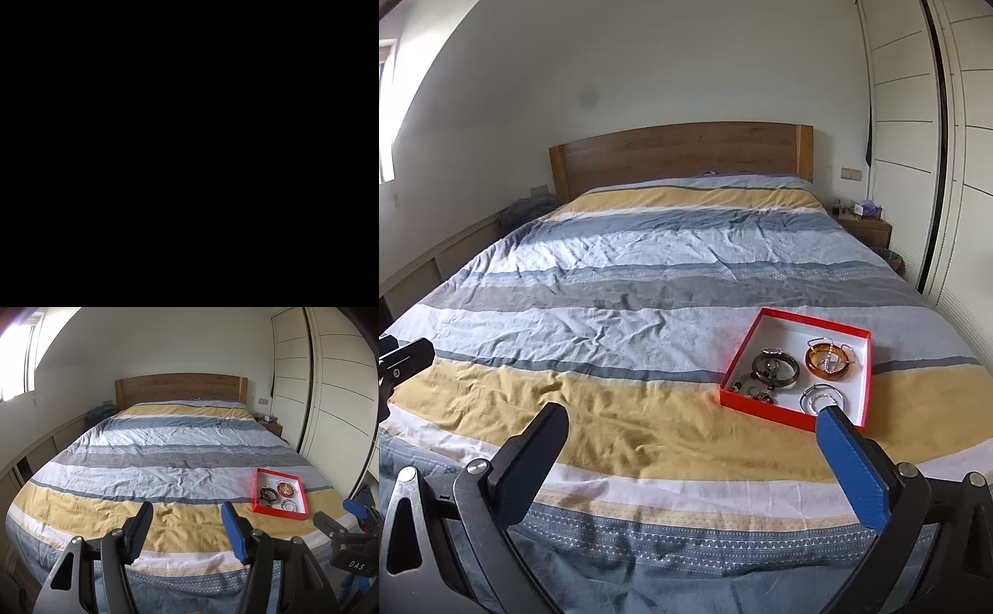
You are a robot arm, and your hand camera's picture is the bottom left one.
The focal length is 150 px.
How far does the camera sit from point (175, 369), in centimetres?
~165.5cm

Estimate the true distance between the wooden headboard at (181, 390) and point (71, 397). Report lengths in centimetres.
~148.6cm

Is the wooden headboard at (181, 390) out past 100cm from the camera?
yes

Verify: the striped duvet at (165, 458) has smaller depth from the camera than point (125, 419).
yes

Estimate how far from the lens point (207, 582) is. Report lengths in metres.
~0.236m

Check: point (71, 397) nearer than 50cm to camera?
no

